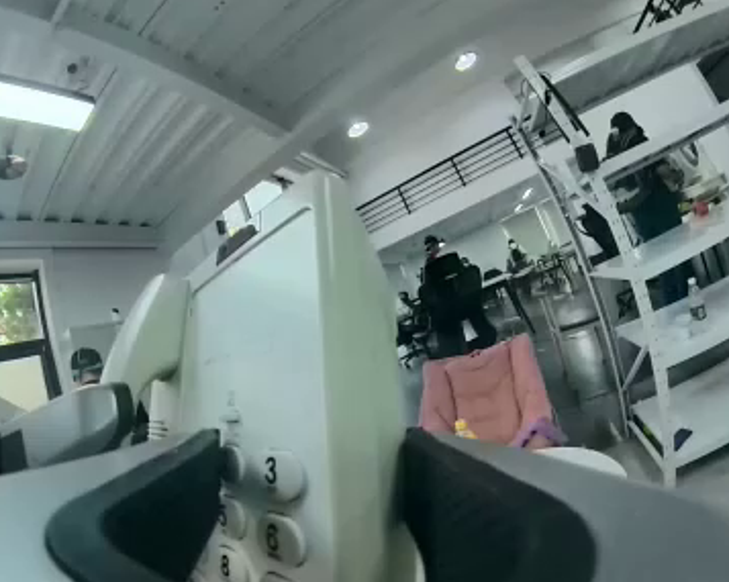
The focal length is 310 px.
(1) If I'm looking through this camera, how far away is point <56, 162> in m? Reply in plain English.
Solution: I'd say 1.29 metres.
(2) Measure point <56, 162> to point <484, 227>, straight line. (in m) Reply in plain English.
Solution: The distance is about 7.50 metres.
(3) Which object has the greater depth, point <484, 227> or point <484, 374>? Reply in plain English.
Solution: Point <484, 227> is further away.
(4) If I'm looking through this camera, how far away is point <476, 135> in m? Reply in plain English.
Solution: Estimated at 6.58 metres.
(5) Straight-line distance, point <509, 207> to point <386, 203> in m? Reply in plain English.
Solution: The distance is about 2.90 metres.
